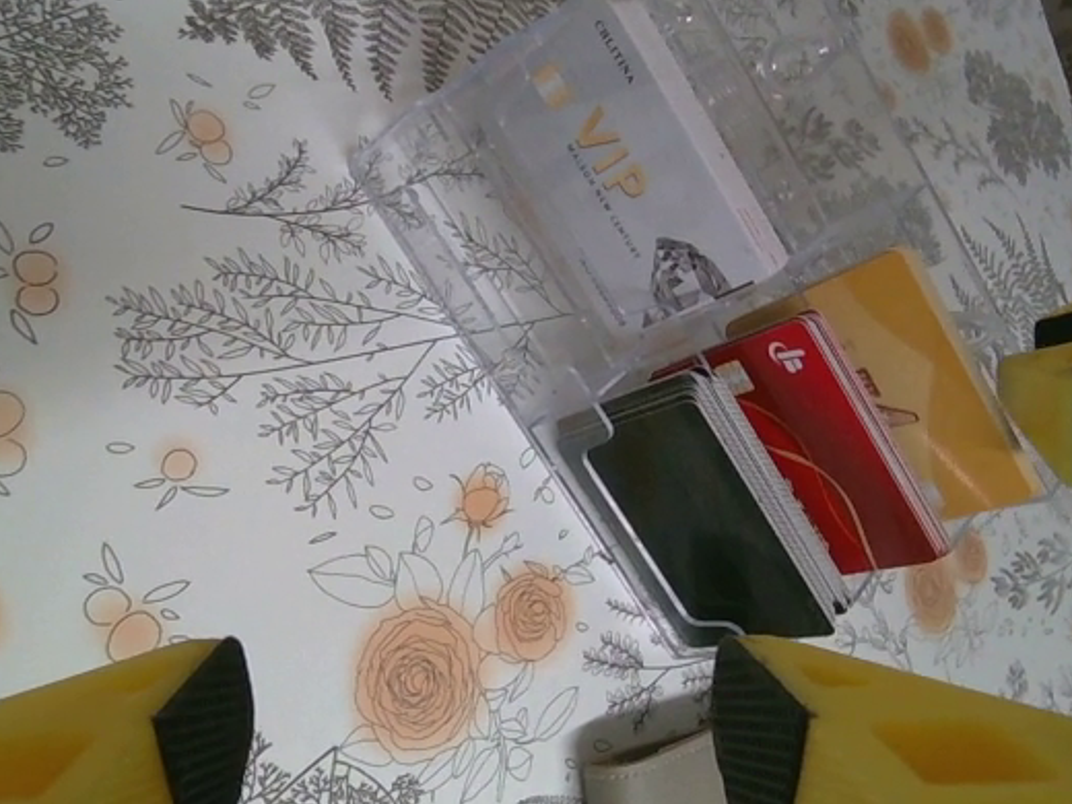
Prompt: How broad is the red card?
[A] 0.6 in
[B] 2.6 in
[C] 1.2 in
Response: [C]

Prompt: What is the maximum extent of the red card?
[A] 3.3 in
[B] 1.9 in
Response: [A]

